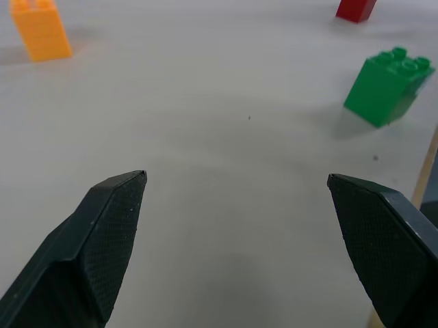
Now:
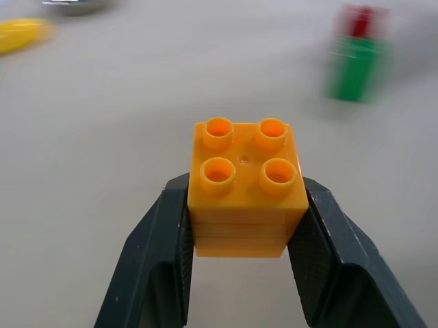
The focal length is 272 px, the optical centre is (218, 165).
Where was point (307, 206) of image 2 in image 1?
on the gripper
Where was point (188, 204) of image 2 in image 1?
on the gripper
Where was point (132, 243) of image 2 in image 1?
on the gripper
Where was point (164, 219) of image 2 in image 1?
on the gripper
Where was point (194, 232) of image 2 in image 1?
on the gripper
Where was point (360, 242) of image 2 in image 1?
on the gripper
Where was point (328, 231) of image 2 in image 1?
on the gripper
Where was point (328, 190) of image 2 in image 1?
on the gripper
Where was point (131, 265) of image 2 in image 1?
on the gripper
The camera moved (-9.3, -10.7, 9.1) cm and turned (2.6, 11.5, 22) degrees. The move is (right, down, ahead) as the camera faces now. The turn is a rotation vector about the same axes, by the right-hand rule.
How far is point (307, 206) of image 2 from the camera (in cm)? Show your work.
Match in image 1: it moves with the camera, so can't triangulate
Depth ≈ 7.2 cm
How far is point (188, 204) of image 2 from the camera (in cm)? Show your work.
Match in image 1: it moves with the camera, so can't triangulate
Depth ≈ 7.4 cm
